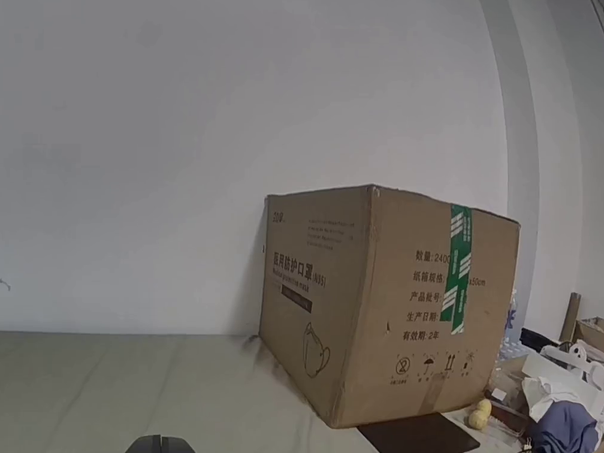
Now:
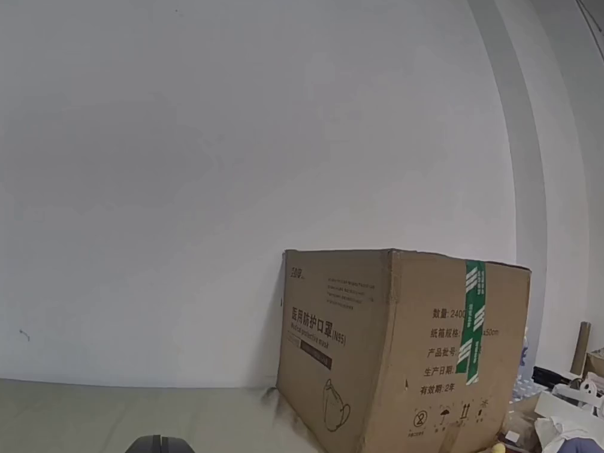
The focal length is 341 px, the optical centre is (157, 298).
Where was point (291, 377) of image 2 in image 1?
[272, 323]
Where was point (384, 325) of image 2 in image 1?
[364, 263]
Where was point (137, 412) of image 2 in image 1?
[116, 357]
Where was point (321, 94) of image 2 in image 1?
[307, 41]
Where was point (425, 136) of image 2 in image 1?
[415, 89]
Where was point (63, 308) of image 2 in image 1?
[42, 255]
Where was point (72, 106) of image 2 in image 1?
[49, 54]
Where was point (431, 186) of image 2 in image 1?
[420, 139]
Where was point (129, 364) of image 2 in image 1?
[109, 311]
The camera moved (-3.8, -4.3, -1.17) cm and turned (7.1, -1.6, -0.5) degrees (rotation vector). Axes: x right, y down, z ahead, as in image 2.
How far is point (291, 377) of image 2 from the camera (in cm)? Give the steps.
Match in image 1: (272, 323)
Lens distortion: too large to triangulate
Depth by eye: about 104.6 cm
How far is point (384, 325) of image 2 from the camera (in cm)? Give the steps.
Match in image 1: (364, 263)
Lens distortion: too large to triangulate
Depth by eye: about 56.1 cm
